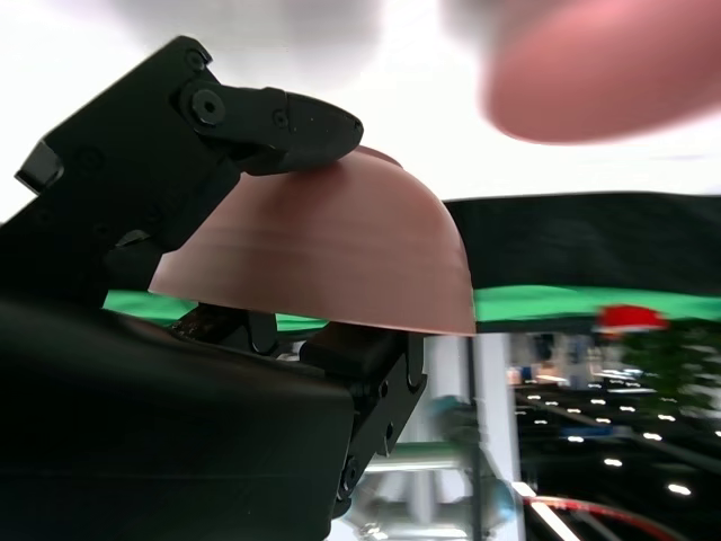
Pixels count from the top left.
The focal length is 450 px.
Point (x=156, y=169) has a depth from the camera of 7.1 centimetres.
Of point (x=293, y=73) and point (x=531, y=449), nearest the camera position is point (x=293, y=73).
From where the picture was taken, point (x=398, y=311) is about 11.7 centimetres away.
